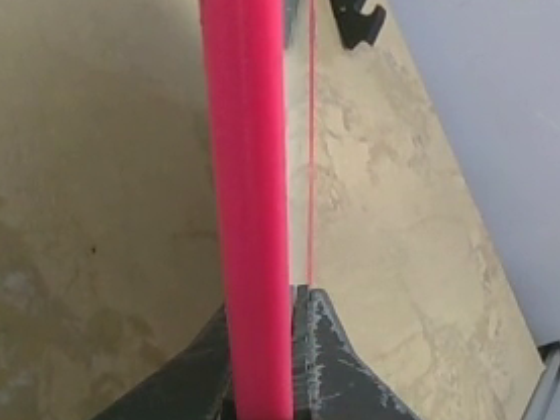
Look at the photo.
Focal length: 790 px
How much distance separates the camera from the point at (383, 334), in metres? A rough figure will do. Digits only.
0.49
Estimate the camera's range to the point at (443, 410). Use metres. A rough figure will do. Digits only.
0.52
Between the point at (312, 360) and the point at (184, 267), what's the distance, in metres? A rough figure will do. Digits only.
0.26
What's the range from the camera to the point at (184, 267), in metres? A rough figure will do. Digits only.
0.36
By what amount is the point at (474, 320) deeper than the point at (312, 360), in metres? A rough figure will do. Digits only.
0.53
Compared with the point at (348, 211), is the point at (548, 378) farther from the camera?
Yes
